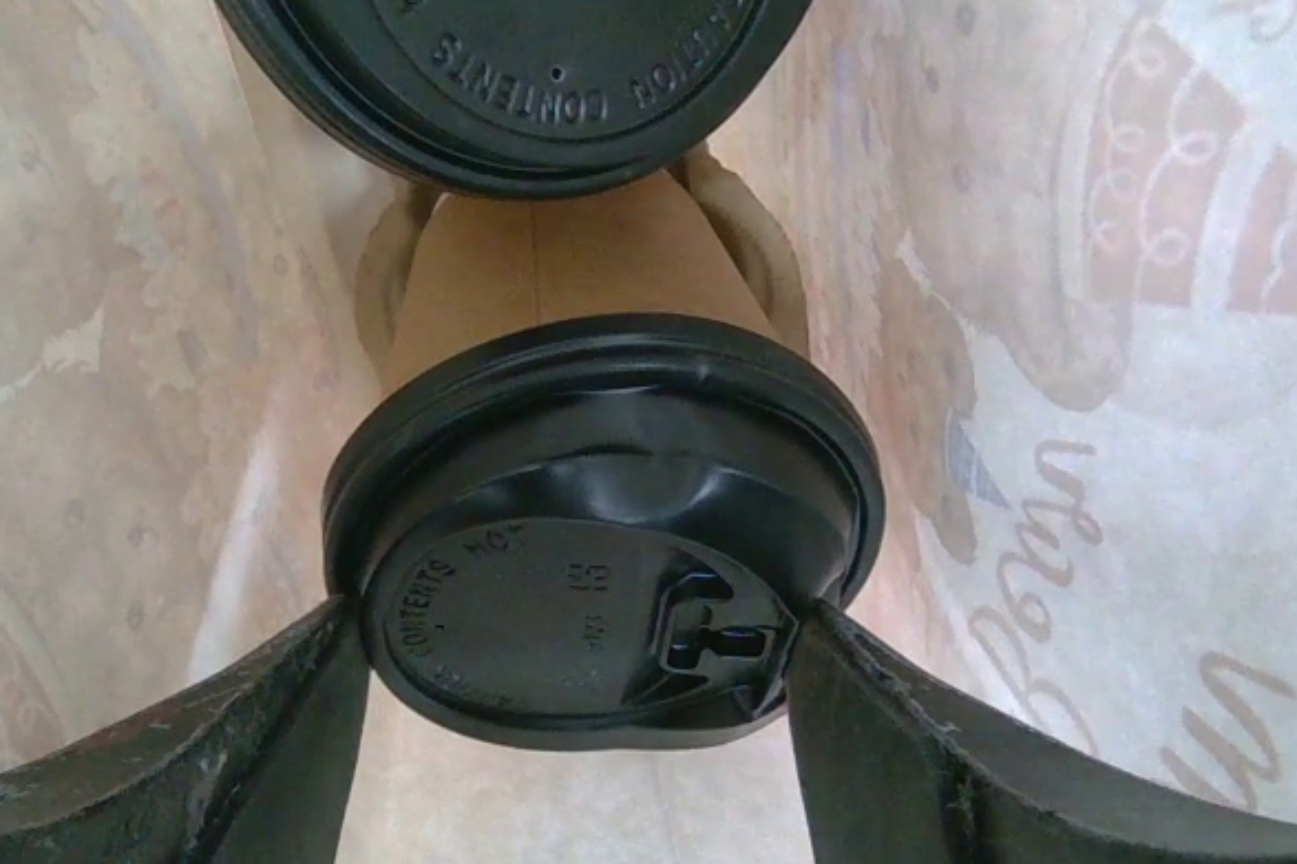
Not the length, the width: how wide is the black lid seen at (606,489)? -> Somewhere near 8.3 centimeters.
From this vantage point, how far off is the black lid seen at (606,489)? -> Maybe 12.4 centimeters.
